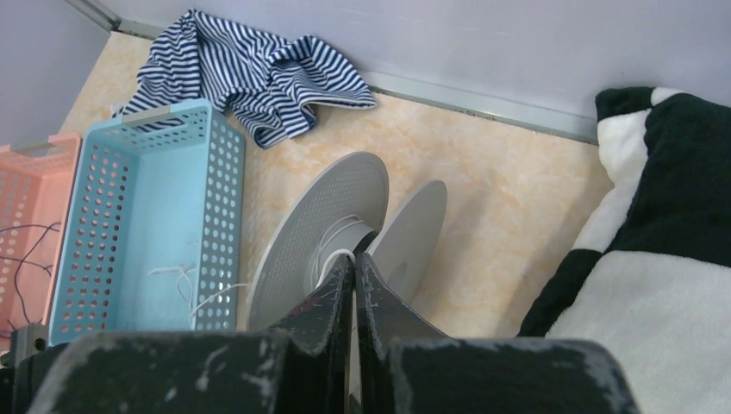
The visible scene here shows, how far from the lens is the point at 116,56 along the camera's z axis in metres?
0.658

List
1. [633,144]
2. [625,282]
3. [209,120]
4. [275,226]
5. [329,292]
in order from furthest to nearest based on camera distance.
1. [275,226]
2. [209,120]
3. [633,144]
4. [625,282]
5. [329,292]

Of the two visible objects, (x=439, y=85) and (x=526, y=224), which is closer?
(x=526, y=224)

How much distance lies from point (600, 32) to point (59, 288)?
2.080 ft

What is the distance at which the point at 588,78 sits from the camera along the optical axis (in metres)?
0.360

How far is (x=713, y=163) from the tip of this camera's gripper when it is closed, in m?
0.243

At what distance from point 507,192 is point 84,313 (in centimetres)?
53.9

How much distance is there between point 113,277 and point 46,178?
0.269m

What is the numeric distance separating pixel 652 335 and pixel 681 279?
0.118ft

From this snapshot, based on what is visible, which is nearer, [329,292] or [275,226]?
[329,292]

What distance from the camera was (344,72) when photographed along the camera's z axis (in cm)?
49.3

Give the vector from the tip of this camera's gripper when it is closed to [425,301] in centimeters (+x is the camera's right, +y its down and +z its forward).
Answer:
(6.8, 7.8, 25.0)

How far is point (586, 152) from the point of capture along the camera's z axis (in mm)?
386

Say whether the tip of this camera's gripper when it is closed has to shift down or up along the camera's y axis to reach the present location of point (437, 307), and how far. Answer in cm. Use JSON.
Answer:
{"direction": "down", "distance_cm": 8.3}

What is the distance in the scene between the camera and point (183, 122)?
49.8 cm

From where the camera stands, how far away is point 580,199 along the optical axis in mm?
377

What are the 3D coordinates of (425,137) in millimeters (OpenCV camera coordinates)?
(71, -86, 444)

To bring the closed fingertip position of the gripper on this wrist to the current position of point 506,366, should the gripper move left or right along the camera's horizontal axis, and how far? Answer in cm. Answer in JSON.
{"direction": "right", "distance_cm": 1.6}

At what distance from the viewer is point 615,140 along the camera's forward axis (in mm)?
329

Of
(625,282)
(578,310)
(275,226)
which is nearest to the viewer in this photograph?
(625,282)

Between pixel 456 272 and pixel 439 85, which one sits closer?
pixel 456 272

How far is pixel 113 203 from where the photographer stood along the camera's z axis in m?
0.527

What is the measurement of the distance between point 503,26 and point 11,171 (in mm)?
748

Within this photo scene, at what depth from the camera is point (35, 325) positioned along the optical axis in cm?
16.3

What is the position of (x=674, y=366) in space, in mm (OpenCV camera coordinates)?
(157, 80, 187)

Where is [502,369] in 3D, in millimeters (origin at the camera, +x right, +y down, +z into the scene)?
(12, 14, 32)

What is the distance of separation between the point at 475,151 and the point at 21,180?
71.3cm
